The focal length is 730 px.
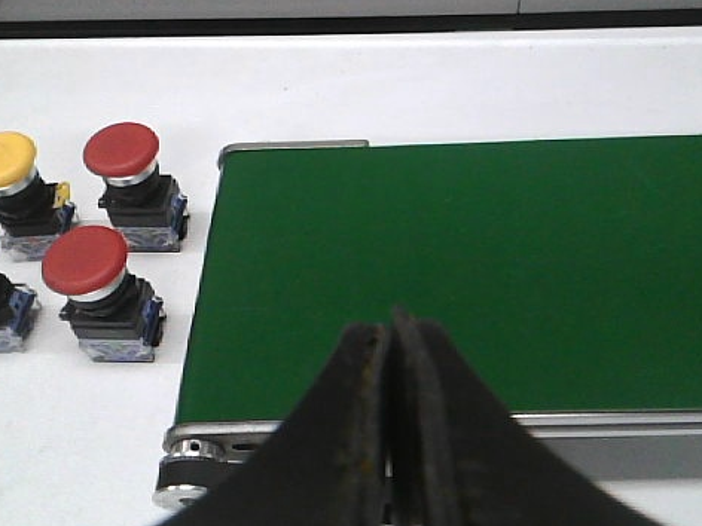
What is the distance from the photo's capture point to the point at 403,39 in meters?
0.538

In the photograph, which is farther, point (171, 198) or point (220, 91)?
point (220, 91)

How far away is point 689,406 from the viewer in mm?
286

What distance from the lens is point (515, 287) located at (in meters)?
0.323

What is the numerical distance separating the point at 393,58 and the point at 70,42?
246 mm

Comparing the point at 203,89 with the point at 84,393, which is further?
the point at 203,89

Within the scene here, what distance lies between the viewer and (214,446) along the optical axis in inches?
11.59

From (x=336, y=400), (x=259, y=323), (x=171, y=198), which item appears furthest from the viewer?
(x=171, y=198)

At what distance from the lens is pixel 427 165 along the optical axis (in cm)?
36.8

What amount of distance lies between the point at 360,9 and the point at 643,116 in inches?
8.65

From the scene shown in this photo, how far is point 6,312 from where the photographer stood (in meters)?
0.382

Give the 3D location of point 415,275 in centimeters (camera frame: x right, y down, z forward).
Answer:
(2.9, 0.6, 33.1)

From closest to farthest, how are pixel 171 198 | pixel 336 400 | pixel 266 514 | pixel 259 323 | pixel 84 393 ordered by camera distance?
1. pixel 266 514
2. pixel 336 400
3. pixel 259 323
4. pixel 84 393
5. pixel 171 198

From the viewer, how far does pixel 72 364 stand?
39.4cm

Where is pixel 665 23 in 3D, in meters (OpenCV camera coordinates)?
(0.238, -0.181, 0.532)

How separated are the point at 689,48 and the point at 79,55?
1.476 ft

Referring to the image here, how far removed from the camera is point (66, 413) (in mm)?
378

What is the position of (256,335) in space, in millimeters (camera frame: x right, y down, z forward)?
(-40, 31, 318)

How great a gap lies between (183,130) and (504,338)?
28.5cm

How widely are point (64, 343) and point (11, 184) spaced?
88mm

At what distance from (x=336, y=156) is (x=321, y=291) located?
8.3cm

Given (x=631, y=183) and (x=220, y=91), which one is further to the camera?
(x=220, y=91)

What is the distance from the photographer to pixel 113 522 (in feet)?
1.136
